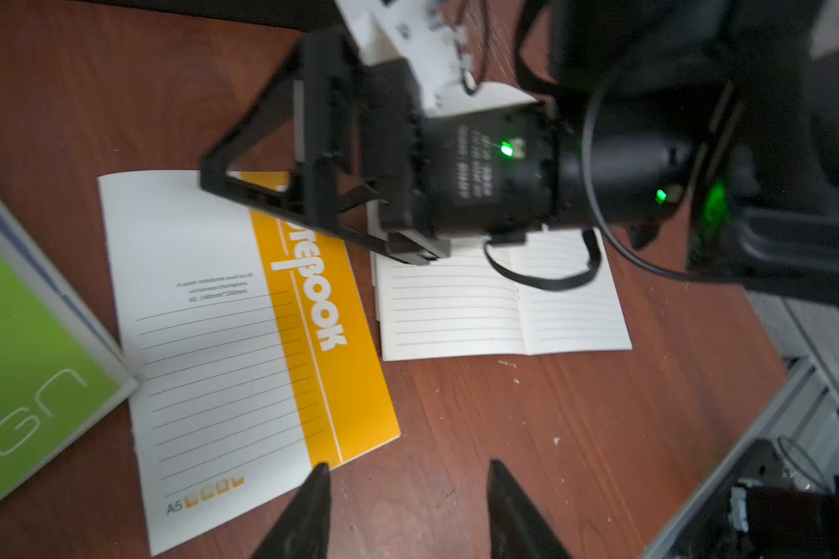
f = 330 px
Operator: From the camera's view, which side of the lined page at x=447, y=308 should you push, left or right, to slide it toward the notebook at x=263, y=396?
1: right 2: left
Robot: 1
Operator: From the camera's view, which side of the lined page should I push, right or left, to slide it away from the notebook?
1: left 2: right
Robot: 1
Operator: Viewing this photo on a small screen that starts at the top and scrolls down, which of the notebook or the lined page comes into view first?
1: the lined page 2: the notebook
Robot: 1
